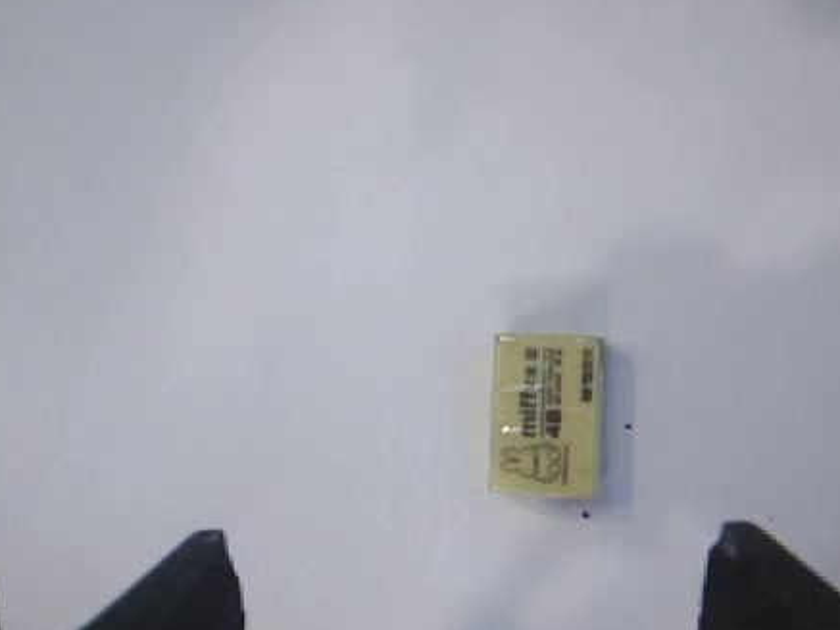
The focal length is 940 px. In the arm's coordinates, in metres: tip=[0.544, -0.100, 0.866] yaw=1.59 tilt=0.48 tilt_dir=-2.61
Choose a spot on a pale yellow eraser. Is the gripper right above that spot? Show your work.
Pale yellow eraser: pixel (550, 419)
Where the gripper would land: (541, 480)
Gap right in the image ~ 0.002 m
Gap up in the image ~ 0.012 m
Image right, in the arm's axes = (cos(yaw), sin(yaw)) = (cos(1.59), sin(1.59)) = (-0.019, 1.000)
Image up, in the arm's axes = (-sin(yaw), cos(yaw)) = (-1.000, -0.019)
Move = gap right * image right + gap up * image up = 0.002 * (-0.019, 1.000) + 0.012 * (-1.000, -0.019) = (-0.012, 0.002) m
Goal = tip + move = (0.544, -0.100) + (-0.012, 0.002) = (0.532, -0.098) m
Distance to move = sqrt((-0.012)**2 + 0.002**2) = 0.012 m
Lined up (within 0.02 m)? 0.012 < 0.02, so yes
